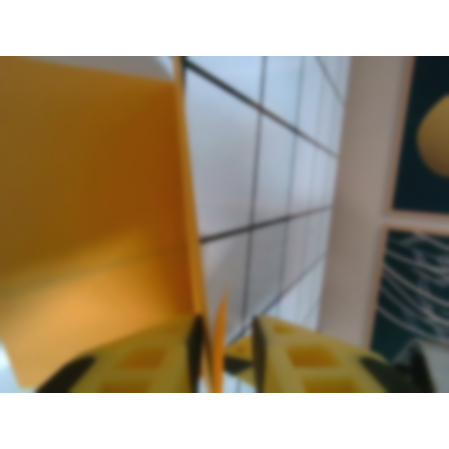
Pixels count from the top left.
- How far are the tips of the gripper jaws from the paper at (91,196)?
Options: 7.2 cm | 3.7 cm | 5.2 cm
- 7.2 cm
